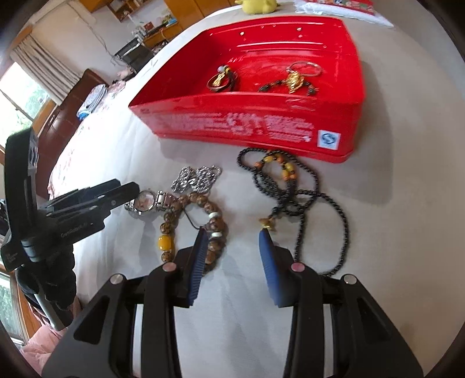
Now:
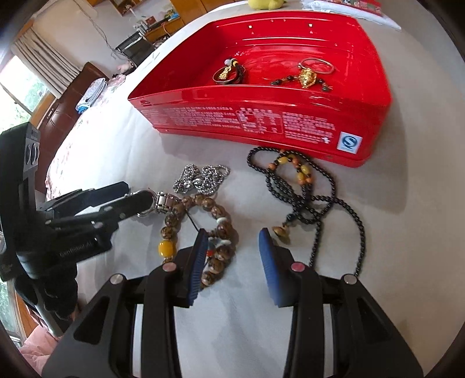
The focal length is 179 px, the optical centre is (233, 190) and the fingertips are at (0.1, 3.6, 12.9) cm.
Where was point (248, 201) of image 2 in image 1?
[238, 197]
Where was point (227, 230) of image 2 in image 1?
[218, 224]
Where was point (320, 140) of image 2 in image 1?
[301, 139]
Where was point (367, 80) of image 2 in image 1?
[351, 80]
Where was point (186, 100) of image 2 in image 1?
[181, 107]
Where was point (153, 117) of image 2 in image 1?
[152, 124]
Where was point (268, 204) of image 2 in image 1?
[256, 199]
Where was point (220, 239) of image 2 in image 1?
[212, 232]
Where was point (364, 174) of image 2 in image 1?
[346, 168]
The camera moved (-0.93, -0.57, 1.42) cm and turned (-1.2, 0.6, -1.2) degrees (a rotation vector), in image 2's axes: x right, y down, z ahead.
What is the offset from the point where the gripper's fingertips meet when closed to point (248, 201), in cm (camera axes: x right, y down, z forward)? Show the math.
Match in image 1: (238, 197)
Lens distortion: small
With the camera's turn undone = (238, 197) rotated by (1.2, -0.6, 1.2) degrees = (236, 193)
Parallax in x = 236 - 248 = -12 px
Pixels from centre = 236 - 233 = 3 px
Depth = (focal length * move right - pixels from centre * move ahead) / parallax = (179 * (-0.93) - 3 * 1.42) / (-12) = (-166.47 - 4.26) / (-12) = -170.73 / (-12) = 14.2 cm
Right of the camera = (x - centre x) * depth / focal length = (248 - 233) * 14.2 / 179 = 1.2 cm
Down from the camera = (y - centre y) * depth / focal length = (201 - 190) * 14.2 / 179 = 0.9 cm
Offset = (right, down, depth) - fingertips = (1.2, 0.9, 14.2) - (0.1, 3.6, 12.9) = (1.1, -2.7, 1.3) cm
Between the fingers? no
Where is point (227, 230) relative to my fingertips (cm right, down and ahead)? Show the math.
Match in image 1: (218, 224)
Lens distortion: small
With the camera's turn undone = (218, 224) rotated by (1.2, -0.6, 1.2) degrees = (216, 220)
Parallax in x = 216 - 227 = -11 px
Pixels from centre = 216 - 233 = -17 px
Depth = (focal length * move right - pixels from centre * move ahead) / parallax = (179 * (-0.93) - (-17) * 1.42) / (-11) = (-166.47 - (-24.14)) / (-11) = -142.33 / (-11) = 12.9 cm
Right of the camera = (x - centre x) * depth / focal length = (227 - 233) * 12.9 / 179 = -0.4 cm
Down from the camera = (y - centre y) * depth / focal length = (230 - 190) * 12.9 / 179 = 2.9 cm
Offset = (right, down, depth) - fingertips = (-0.4, 2.9, 12.9) - (0.1, 3.6, 12.9) = (-0.5, -0.7, 0.0) cm
Between the fingers? yes
